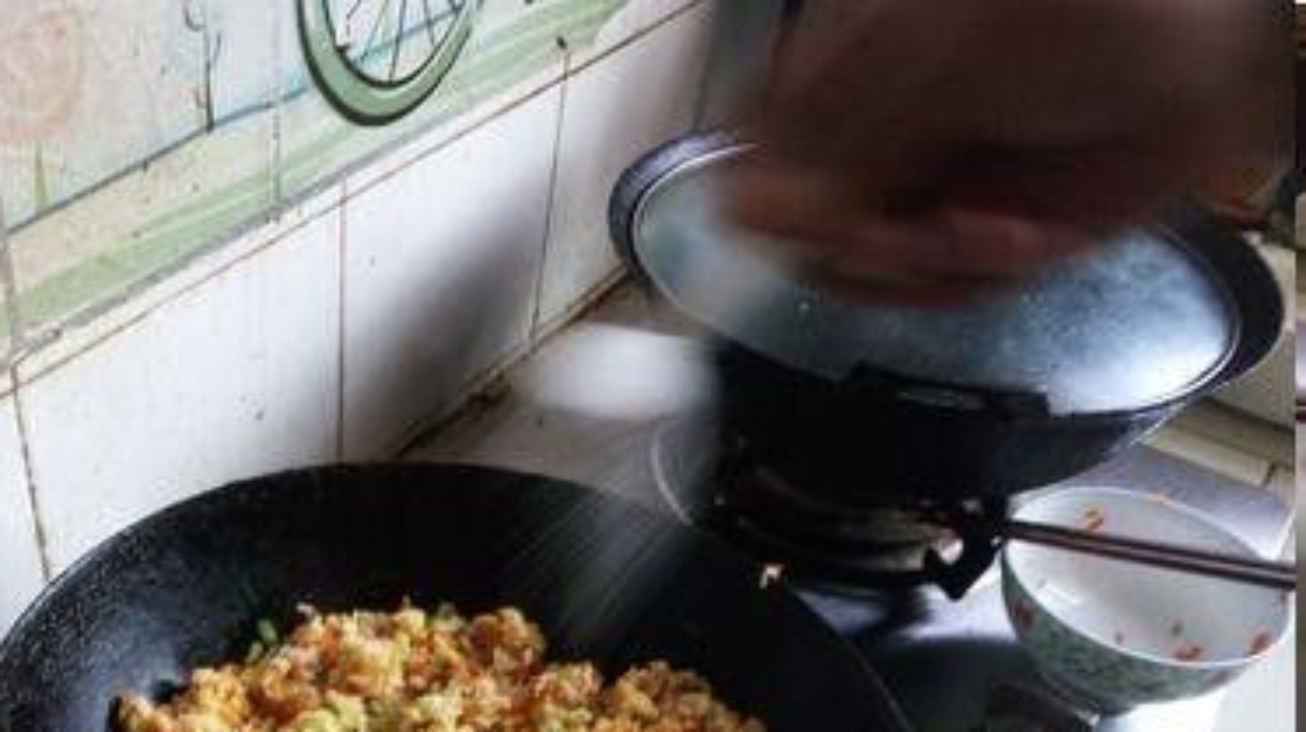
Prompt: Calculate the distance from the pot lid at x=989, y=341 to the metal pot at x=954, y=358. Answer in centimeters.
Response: 2.3 centimeters

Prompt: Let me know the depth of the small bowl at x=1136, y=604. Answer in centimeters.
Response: 91.9 centimeters

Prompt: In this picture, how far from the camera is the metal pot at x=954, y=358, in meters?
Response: 0.854 meters

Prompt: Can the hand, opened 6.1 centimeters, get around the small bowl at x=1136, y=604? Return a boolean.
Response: false

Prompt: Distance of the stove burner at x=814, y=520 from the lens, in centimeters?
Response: 92.8 centimeters

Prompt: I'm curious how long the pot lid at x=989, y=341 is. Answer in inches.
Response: 10.7 inches

